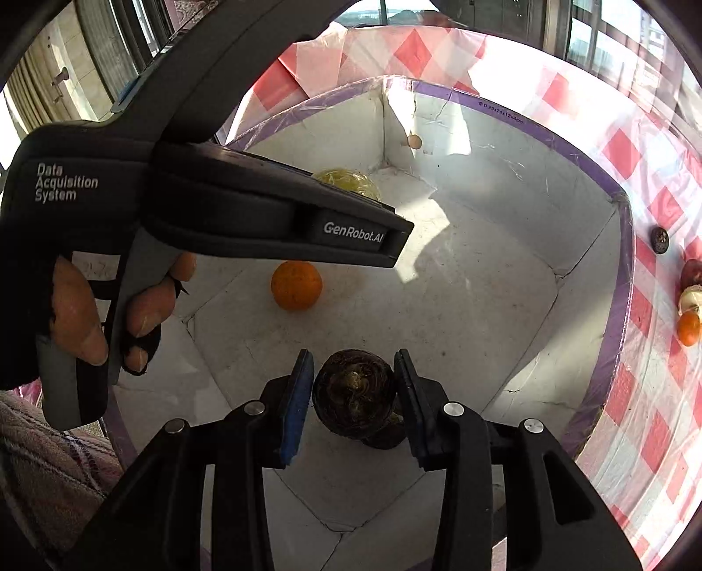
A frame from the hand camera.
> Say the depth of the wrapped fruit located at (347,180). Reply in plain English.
It's about 15.4 cm away.
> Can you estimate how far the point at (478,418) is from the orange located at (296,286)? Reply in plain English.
About 16.2 cm.
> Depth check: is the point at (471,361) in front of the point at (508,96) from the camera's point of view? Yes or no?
Yes.
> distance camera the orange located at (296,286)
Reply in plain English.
I'd say 20.4 cm.
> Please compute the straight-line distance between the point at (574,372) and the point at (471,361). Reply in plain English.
They're about 9.7 cm apart.
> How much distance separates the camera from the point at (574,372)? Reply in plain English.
Roughly 9.1 cm.
